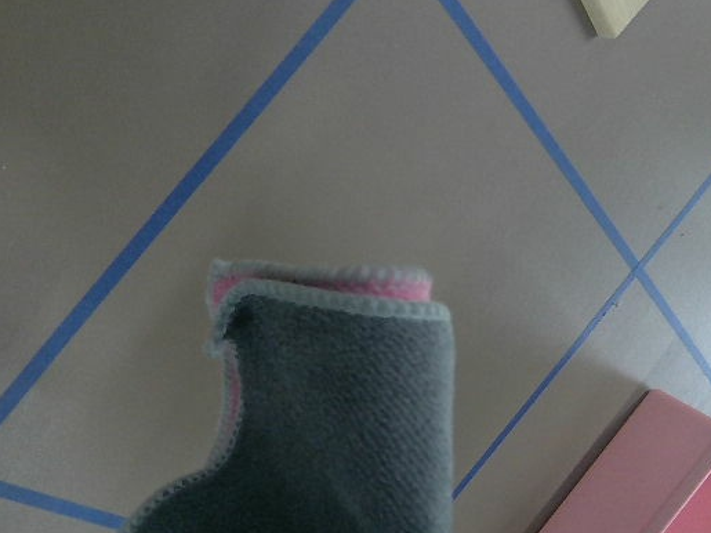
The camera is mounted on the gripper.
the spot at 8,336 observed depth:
34.4 cm
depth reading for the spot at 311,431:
17.4 cm
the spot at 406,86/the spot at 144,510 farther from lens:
The spot at 406,86
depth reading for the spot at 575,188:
51.0 cm
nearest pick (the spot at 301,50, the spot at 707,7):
The spot at 301,50
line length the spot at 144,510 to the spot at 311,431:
6.3 cm
